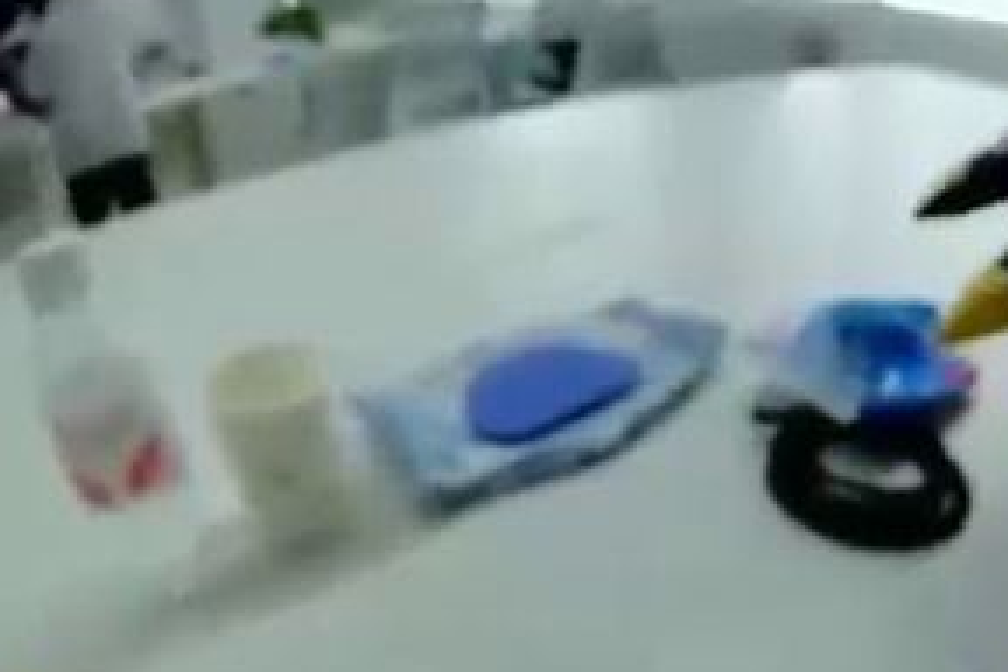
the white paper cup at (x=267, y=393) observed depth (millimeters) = 326
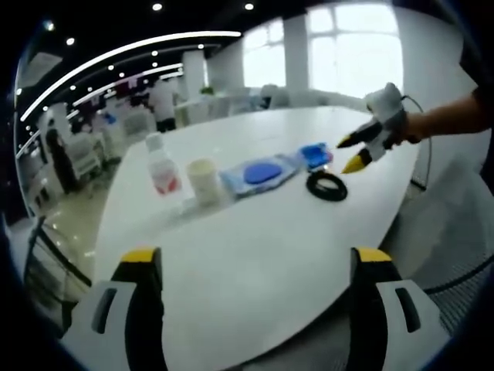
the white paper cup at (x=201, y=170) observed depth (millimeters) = 325
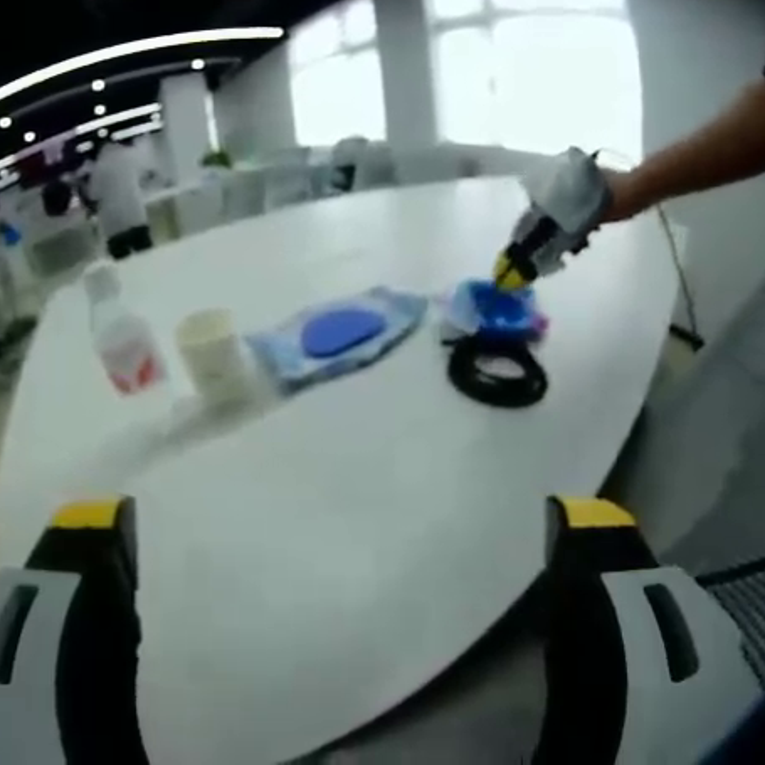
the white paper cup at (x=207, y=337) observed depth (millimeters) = 322
